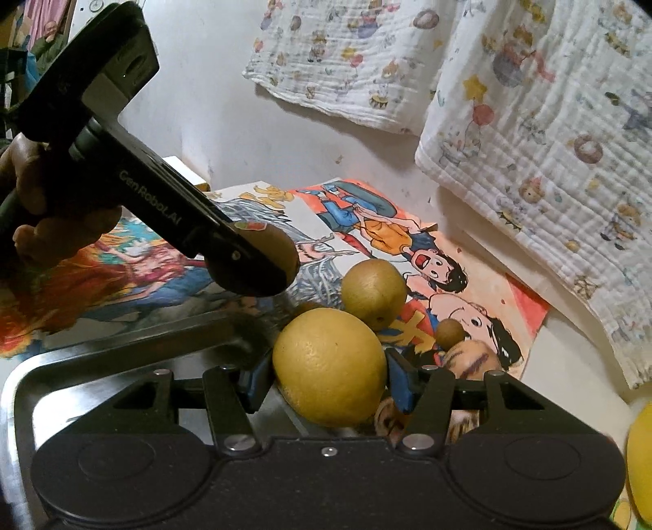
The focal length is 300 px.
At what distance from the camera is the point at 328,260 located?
31.3 cm

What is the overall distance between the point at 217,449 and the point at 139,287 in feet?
0.725

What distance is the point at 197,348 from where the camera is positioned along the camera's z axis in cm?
19.3

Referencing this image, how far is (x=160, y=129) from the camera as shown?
3.911 feet

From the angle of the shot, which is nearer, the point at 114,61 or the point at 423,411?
the point at 423,411

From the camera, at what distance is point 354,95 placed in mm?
422

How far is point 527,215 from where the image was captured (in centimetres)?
29.7

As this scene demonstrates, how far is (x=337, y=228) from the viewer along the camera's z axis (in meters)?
0.373

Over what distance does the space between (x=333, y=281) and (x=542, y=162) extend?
0.273 m

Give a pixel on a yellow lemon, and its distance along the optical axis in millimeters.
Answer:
(329, 365), 112 millimeters

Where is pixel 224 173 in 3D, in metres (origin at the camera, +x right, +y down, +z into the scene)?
(-0.315, -0.319, 0.832)

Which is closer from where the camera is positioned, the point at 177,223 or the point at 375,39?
the point at 177,223

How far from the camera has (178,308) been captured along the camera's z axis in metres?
0.217

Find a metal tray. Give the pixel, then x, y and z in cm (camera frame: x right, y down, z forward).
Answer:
(122, 347), at (-13.4, 4.3, 16.0)

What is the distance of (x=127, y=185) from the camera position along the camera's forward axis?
0.101 meters

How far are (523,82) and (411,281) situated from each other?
27.1cm

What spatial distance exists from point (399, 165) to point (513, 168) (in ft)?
0.614

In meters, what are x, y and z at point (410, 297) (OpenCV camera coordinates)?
(0.082, 0.016, 0.304)

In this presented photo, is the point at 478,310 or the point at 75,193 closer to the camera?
the point at 75,193
